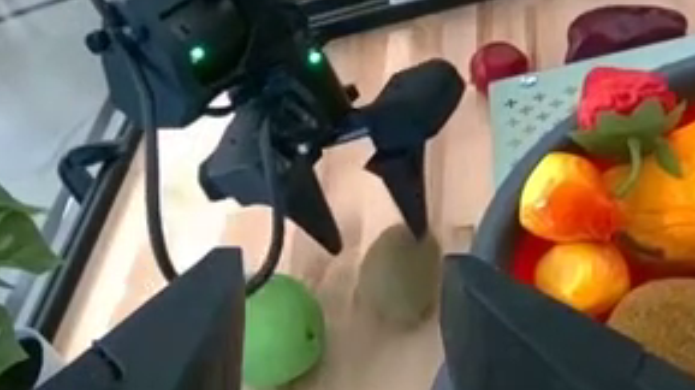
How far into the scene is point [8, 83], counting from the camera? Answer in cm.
313 centimetres
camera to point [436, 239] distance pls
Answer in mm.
584 millimetres
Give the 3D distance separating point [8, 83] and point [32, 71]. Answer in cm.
12 centimetres
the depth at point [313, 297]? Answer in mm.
537 millimetres
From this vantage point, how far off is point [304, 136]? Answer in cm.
46 centimetres
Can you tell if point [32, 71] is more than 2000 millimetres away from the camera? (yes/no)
yes
